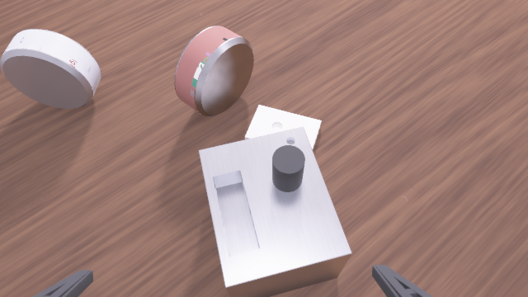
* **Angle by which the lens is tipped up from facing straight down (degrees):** 32
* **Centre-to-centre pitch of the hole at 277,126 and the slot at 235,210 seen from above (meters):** 0.120
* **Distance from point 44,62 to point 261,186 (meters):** 0.235
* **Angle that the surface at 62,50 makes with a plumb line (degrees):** 51
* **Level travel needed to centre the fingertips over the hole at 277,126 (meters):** 0.185
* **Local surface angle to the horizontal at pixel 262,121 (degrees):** 0
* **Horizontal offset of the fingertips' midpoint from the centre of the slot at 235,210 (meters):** 0.069
